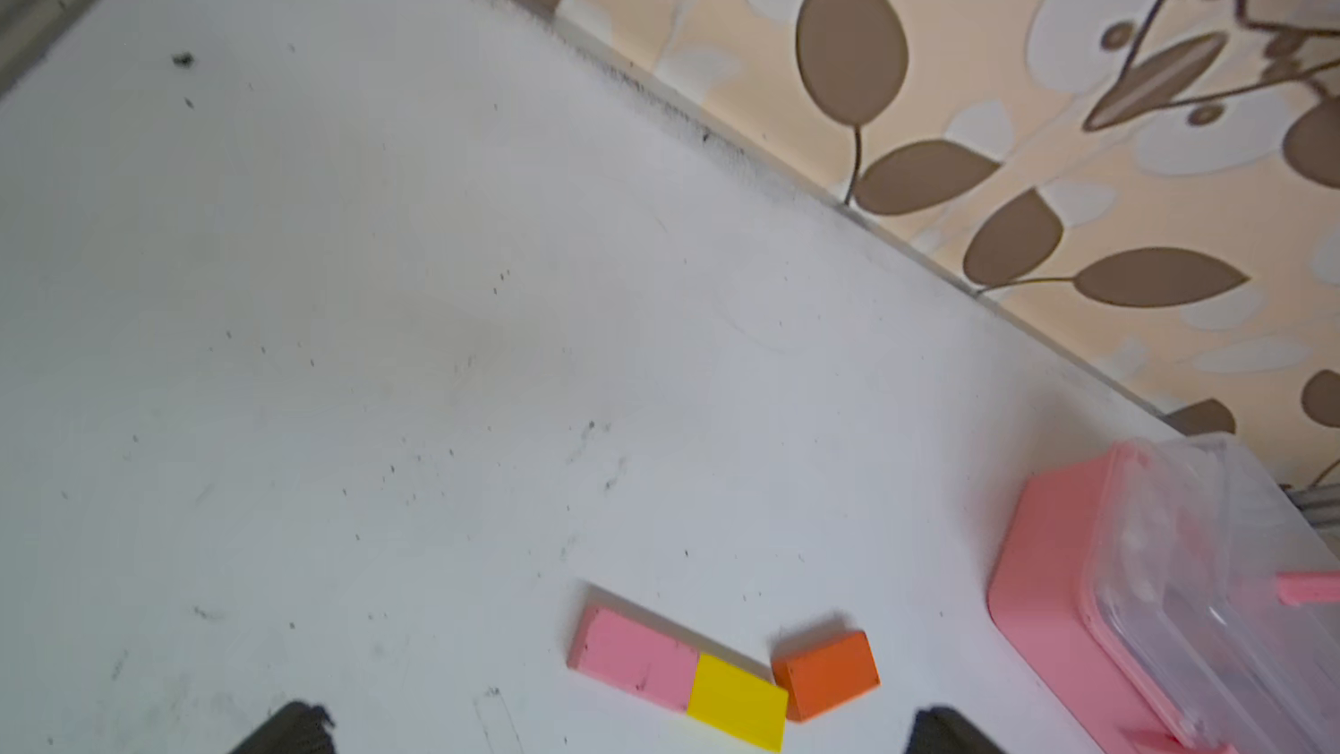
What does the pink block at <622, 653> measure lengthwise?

About 0.063 m.

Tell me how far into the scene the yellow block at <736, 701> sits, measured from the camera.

That's 0.299 m.

